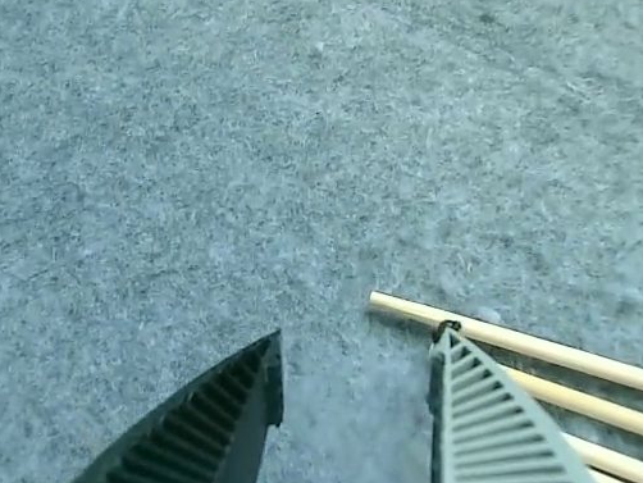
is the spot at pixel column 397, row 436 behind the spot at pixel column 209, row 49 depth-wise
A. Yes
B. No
B. No
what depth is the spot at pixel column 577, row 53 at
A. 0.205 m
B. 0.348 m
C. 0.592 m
A. 0.205 m
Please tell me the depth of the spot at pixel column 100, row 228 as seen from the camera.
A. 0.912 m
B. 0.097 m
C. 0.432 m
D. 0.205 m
D. 0.205 m
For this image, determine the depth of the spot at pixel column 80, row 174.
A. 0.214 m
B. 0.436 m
A. 0.214 m
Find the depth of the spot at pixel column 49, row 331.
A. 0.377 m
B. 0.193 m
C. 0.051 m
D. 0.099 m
B. 0.193 m
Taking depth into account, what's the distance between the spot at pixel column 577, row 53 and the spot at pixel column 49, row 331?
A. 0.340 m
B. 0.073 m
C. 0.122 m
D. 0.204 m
D. 0.204 m
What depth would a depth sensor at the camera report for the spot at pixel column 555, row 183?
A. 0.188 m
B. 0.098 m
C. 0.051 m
A. 0.188 m
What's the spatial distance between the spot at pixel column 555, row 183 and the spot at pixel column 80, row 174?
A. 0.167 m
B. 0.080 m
A. 0.167 m
